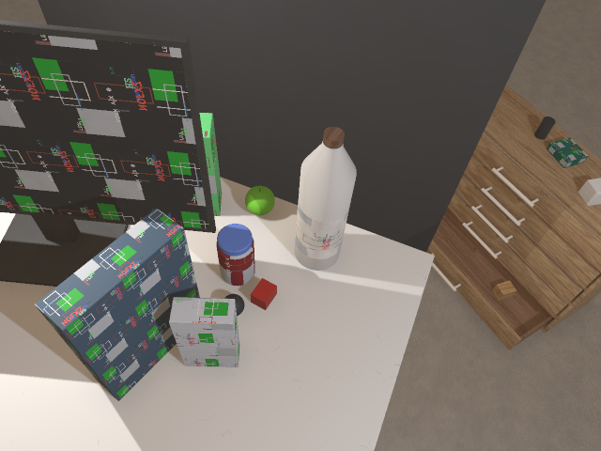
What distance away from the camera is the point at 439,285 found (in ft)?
5.806

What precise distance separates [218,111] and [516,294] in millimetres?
1192

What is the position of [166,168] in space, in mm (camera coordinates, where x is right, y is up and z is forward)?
(-197, 84, 735)

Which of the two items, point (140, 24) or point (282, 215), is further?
point (140, 24)

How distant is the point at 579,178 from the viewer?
1.446 meters

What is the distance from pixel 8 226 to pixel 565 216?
1.375m

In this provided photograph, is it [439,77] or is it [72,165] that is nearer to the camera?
[72,165]

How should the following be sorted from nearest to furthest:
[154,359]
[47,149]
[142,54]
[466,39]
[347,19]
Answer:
[142,54], [47,149], [154,359], [466,39], [347,19]

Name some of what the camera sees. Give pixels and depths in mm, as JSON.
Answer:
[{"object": "jar", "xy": [236, 254], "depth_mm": 830}, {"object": "block", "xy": [263, 294], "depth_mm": 877}, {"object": "monitor", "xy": [94, 144], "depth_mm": 705}, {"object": "bottle", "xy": [324, 202], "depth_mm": 780}]

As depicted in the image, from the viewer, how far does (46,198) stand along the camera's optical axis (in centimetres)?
81.9

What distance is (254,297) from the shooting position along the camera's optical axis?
34.52 inches

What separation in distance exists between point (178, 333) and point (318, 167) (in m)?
0.316

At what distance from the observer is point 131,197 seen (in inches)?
31.44

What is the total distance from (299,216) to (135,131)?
30.7cm

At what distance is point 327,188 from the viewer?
29.78 inches

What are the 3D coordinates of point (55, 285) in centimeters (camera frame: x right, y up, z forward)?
(-43.7, -10.6, 89.1)

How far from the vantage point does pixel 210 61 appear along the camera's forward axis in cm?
121.0

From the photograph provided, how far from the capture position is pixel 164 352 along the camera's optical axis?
32.57 inches
